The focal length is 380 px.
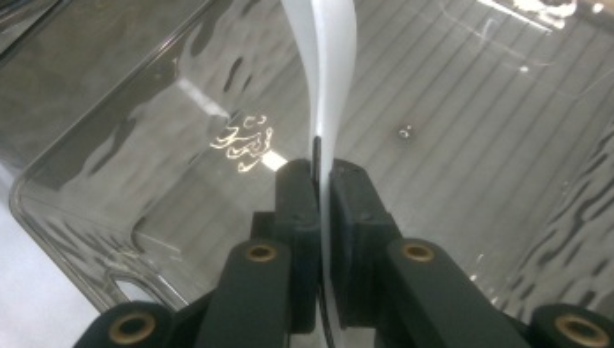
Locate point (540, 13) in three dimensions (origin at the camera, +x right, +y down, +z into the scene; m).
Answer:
(0.129, -0.089, 0.217)

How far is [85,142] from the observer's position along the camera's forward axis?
0.406 ft

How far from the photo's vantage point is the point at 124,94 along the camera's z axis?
0.126 m

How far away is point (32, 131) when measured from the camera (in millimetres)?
156

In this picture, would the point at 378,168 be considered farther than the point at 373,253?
Yes

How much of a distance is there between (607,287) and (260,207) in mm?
130

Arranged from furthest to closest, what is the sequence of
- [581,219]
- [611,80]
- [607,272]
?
[611,80] → [581,219] → [607,272]

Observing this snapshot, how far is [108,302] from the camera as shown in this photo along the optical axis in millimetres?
106

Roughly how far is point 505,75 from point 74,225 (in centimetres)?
21.3

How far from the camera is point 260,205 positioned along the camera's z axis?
0.186 metres

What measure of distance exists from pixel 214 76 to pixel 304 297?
119 mm

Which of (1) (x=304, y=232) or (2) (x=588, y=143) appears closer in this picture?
(1) (x=304, y=232)

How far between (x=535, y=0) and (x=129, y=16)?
216mm

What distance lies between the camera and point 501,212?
182 mm

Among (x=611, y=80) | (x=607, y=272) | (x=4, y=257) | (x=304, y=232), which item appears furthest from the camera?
(x=611, y=80)

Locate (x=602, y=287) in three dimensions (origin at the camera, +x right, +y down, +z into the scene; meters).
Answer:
(0.077, 0.030, 0.106)

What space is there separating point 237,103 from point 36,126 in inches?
3.54

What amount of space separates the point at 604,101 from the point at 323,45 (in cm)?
17.8

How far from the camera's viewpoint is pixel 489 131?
0.642 ft

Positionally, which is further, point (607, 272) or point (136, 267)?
point (136, 267)

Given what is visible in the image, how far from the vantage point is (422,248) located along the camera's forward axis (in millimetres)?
70

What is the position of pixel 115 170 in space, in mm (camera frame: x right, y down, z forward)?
(-75, -1, 146)

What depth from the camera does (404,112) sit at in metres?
0.200
